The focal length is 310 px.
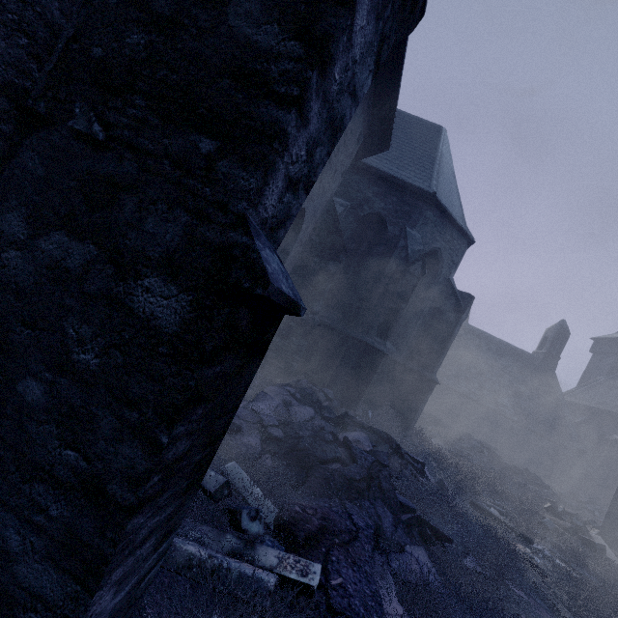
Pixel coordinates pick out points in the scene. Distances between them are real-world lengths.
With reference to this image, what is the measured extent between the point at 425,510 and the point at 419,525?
0.85 metres

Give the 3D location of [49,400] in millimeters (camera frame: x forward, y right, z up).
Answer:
(1190, -999, -352)

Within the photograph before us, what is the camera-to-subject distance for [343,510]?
3.17 meters

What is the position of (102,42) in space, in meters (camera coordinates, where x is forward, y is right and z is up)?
(1.35, -0.90, 1.16)

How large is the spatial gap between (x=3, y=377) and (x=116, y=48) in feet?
4.76

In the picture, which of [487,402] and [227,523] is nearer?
[227,523]

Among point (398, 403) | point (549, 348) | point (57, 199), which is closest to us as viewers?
point (57, 199)

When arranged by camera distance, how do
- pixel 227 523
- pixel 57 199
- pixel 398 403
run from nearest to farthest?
pixel 57 199
pixel 227 523
pixel 398 403

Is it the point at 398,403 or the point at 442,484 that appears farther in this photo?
the point at 398,403

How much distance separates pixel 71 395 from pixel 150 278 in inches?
21.1

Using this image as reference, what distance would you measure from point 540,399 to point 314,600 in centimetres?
2872

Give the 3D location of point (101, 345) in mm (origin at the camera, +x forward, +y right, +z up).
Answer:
(1188, -797, -139)

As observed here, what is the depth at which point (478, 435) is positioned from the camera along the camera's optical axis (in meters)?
22.0

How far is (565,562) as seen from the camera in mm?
6398

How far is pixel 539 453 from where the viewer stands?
21375 mm

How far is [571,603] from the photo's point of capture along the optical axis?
173 inches

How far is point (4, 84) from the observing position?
1288 mm

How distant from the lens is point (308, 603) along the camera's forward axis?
210cm

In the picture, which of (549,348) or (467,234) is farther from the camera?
(549,348)

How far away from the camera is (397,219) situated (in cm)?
1026

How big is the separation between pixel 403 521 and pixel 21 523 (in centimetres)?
368

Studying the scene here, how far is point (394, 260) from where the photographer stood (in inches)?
379

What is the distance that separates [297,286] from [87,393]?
6.74 meters
